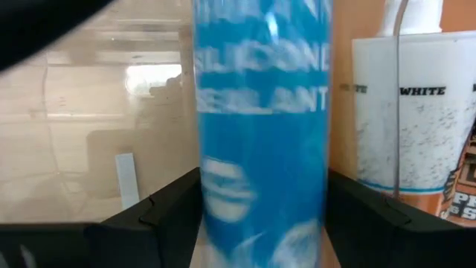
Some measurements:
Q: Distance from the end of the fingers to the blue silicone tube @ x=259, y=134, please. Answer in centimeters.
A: About 4.4 centimeters.
